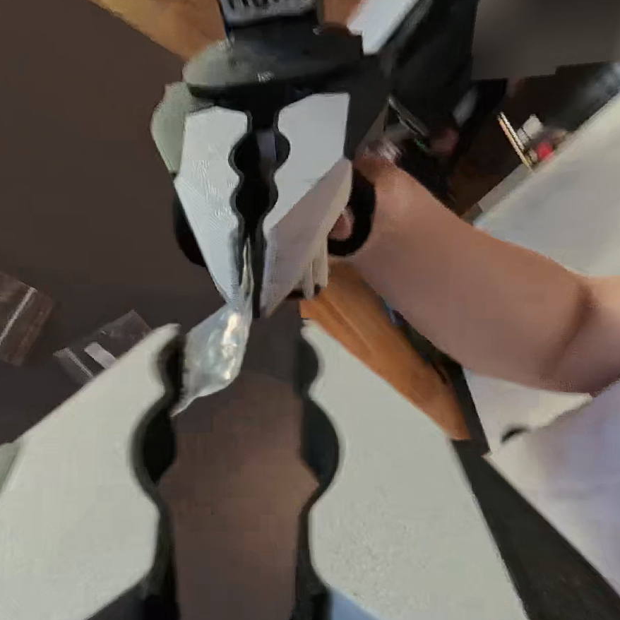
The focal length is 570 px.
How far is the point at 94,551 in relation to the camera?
0.227 feet

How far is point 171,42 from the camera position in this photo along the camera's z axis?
3.26 meters

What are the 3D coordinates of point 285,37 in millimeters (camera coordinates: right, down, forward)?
(-13, -113, 259)

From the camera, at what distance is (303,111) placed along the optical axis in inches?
8.71

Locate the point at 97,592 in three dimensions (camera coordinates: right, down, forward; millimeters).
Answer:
(-26, 35, 64)

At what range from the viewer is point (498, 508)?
8.3 centimetres

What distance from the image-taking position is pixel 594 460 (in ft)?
1.25

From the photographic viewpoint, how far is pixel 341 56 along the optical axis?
23.9 centimetres

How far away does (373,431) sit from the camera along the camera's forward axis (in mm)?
97

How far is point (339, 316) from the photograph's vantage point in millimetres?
2603

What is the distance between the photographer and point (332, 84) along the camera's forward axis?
23.4 cm
